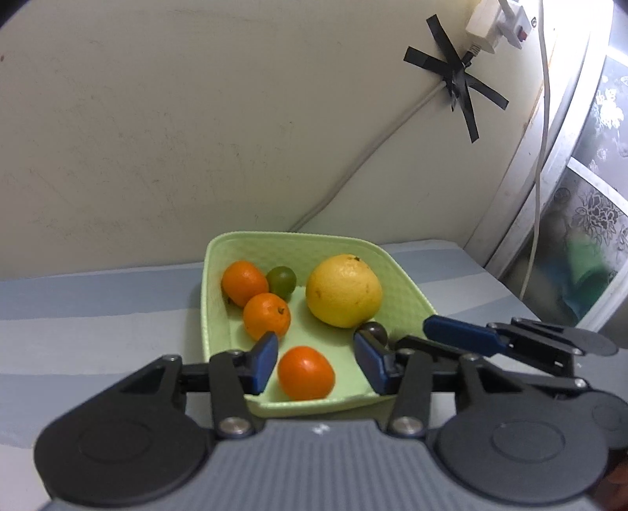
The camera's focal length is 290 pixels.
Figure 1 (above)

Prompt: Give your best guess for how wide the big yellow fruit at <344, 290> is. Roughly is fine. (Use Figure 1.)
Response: 6 cm.

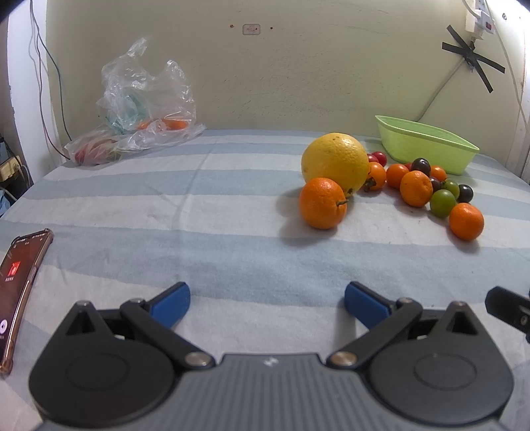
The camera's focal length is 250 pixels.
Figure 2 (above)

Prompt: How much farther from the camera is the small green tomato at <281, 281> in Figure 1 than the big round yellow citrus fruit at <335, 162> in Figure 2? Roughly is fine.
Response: 6 cm.

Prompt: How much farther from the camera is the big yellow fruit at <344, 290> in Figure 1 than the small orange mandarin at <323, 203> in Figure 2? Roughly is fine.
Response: 4 cm.

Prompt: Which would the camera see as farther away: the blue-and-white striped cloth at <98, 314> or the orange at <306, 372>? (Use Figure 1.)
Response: The blue-and-white striped cloth.

